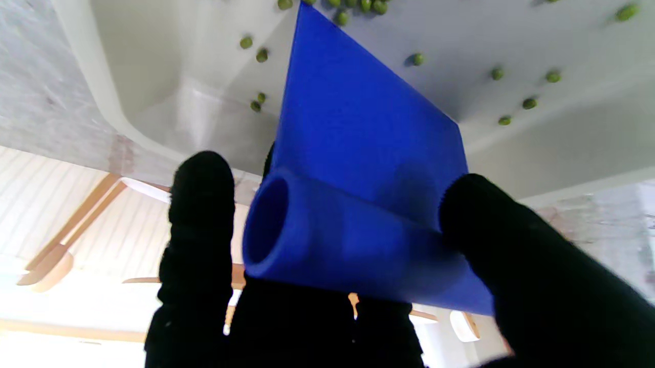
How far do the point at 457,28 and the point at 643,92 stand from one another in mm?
93

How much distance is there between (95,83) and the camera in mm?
108

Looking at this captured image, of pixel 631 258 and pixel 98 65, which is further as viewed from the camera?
pixel 631 258

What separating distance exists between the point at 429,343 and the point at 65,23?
47.0 centimetres

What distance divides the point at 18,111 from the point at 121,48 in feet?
0.735

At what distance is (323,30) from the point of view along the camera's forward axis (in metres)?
0.107

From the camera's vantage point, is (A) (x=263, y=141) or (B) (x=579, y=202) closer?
(A) (x=263, y=141)

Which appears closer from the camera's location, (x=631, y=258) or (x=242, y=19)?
(x=242, y=19)

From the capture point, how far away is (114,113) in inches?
5.07

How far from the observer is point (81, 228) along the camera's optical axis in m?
0.309

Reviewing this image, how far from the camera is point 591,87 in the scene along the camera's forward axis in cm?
12.9

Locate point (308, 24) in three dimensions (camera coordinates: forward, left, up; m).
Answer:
(0.102, 0.004, 0.059)

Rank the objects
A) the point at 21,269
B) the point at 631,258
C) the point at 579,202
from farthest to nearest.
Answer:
the point at 631,258, the point at 21,269, the point at 579,202

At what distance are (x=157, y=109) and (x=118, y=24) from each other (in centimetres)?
6.3

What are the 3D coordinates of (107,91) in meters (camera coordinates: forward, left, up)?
(0.113, 0.087, 0.039)

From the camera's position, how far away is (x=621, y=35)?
0.104 meters

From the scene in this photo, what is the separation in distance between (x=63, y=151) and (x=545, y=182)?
0.432m

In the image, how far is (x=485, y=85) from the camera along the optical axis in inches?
5.37

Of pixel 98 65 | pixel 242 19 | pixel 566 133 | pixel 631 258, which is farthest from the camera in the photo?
pixel 631 258

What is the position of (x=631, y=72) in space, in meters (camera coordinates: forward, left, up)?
(0.119, -0.136, 0.049)

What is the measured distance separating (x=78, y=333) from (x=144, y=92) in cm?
27.9

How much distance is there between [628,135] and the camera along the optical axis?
123 mm

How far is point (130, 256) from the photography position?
31.8 centimetres
